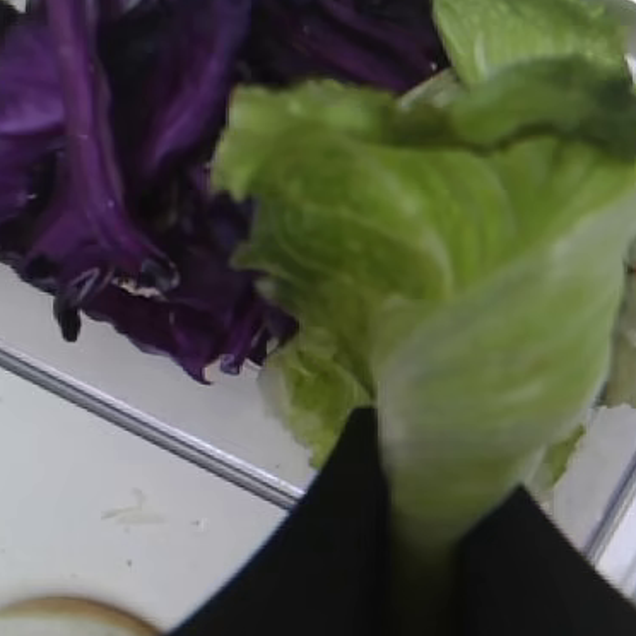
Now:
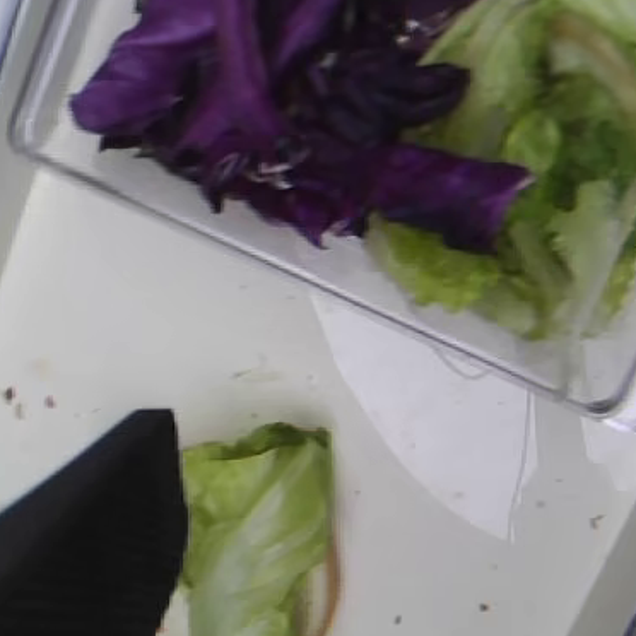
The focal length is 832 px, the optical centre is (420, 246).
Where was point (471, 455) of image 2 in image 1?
hidden
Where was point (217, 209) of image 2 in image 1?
[73, 335]
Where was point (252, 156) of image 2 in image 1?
[116, 272]
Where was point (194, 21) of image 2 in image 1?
[47, 108]
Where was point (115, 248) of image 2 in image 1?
out of view
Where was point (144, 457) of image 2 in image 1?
on the gripper
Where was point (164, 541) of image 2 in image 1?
on the gripper
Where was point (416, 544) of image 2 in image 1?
out of view
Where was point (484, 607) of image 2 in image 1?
out of view
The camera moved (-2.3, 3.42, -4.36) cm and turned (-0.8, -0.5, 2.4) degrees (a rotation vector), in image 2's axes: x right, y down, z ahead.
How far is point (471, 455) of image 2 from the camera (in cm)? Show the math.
Match in image 1: hidden, so can't triangulate
Depth: about 28.7 cm
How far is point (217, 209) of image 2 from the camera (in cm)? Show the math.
Match in image 1: (73, 335)
Lens distortion: small
With the camera's turn undone = (73, 335) rotated by (0.8, 0.5, -2.4) degrees = (86, 337)
Parallax in x = 86 - 217 = -131 px
Pixels from centre = 86 - 420 = -334 px
Depth = (focal length * move right - pixels from centre * move ahead) / parallax = (832 * (-2.3) - (-334) * (-4.36)) / (-131) = (-1913.6 - 1456.24) / (-131) = -3369.84 / (-131) = 25.7 cm
